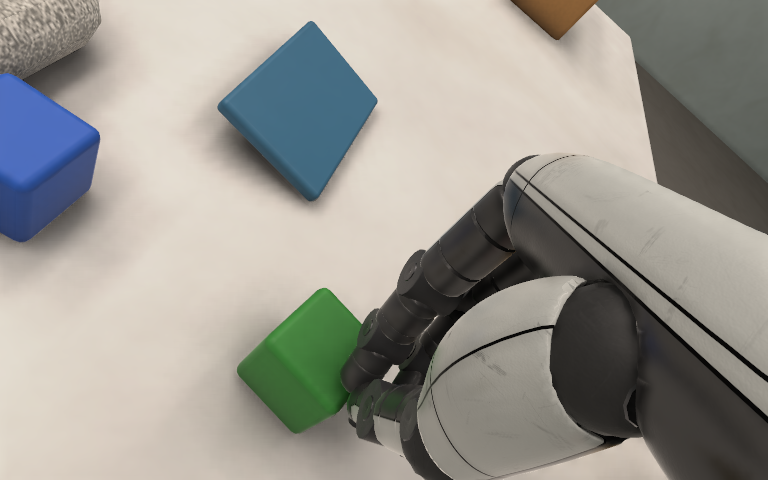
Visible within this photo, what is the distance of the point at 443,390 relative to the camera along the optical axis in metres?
0.122

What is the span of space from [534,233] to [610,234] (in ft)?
0.096

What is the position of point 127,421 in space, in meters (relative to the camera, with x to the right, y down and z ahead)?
(-0.118, 0.083, 0.224)

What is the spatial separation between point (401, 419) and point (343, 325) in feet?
0.340

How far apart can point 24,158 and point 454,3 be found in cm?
62.6

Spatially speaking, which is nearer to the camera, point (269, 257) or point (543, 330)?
point (543, 330)

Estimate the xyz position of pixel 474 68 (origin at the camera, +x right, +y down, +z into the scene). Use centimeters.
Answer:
(11.5, -21.8, 62.0)

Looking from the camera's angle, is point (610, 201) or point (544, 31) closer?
point (610, 201)

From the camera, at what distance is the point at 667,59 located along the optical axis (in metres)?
4.667

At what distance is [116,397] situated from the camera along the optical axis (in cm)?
22.6

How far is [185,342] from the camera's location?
0.838ft

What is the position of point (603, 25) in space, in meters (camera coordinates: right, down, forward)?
(0.502, -0.490, 1.112)

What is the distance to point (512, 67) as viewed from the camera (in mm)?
690

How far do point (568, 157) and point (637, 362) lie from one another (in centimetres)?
7.6

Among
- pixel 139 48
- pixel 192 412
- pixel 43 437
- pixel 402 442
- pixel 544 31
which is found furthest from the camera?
pixel 544 31

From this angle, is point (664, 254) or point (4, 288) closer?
point (664, 254)

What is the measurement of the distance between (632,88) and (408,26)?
24.24 inches

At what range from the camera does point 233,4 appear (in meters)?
0.420

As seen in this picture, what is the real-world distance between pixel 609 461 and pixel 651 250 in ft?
1.182

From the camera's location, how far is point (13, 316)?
22.0 centimetres

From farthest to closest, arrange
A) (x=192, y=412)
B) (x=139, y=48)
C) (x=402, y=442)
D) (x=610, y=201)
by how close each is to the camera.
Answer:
1. (x=139, y=48)
2. (x=192, y=412)
3. (x=402, y=442)
4. (x=610, y=201)

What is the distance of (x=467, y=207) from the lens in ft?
1.496

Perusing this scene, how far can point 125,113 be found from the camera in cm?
30.6
